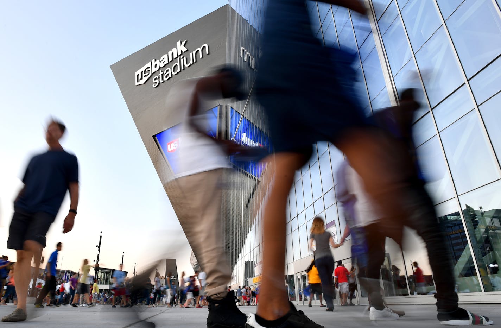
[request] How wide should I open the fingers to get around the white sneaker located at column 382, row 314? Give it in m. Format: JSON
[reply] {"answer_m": 0.11}
